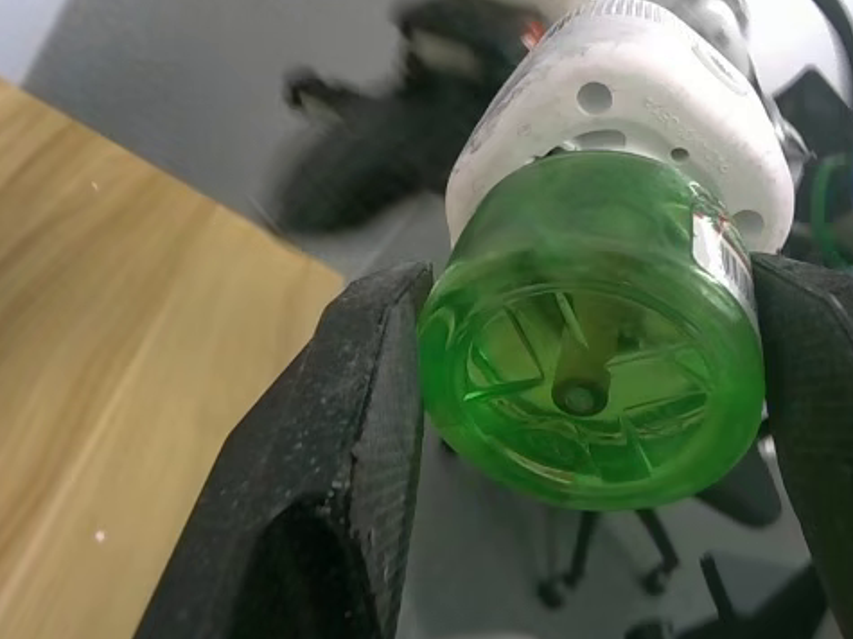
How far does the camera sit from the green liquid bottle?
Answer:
Around 3.4 inches.
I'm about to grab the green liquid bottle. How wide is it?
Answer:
About 1.6 inches across.
